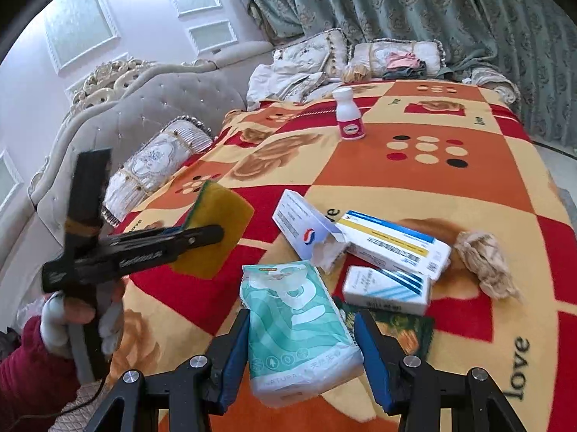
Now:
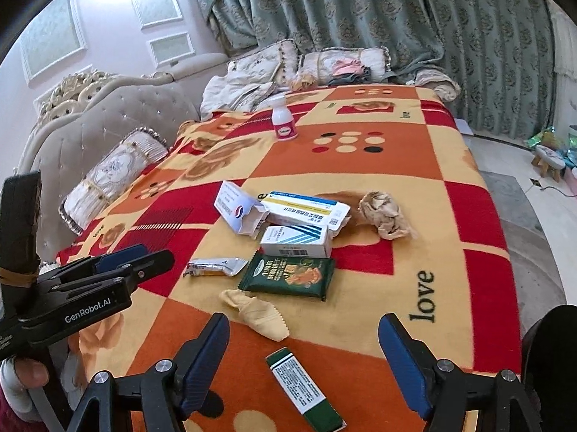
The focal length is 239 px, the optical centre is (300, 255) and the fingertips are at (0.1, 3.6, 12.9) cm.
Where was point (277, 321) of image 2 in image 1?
[363, 398]
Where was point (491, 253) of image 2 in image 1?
out of view
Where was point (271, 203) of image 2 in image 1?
[349, 228]
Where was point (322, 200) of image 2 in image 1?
[415, 233]
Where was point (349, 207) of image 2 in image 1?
[448, 248]
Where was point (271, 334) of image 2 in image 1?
[354, 413]
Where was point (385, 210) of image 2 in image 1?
[495, 263]
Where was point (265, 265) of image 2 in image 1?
[347, 319]
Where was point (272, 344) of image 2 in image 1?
[356, 428]
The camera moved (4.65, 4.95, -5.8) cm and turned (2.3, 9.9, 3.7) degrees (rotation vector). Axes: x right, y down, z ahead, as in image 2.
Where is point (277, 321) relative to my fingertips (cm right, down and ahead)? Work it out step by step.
In image 1: (363, 398)
Lens distortion: too large to triangulate
Estimated depth ~ 20.7 cm
Right of the camera ~ -2.0 cm
Down from the camera ~ 5.9 cm
From the fingertips = (right, down, depth) - fingertips = (-2.0, 5.9, 20.7) - (0.1, 3.6, 12.9) = (-2.1, 2.3, 7.8) cm
Between the fingers? no
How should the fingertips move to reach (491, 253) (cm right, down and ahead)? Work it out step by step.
In image 1: out of view, so can't triangulate
Estimated depth ~ 20.3 cm
Right of the camera ~ 21.2 cm
Down from the camera ~ -0.2 cm
From the fingertips = (right, down, depth) - fingertips = (21.2, -0.2, 20.3) - (0.1, 3.6, 12.9) = (21.1, -3.8, 7.4) cm
Between the fingers? no
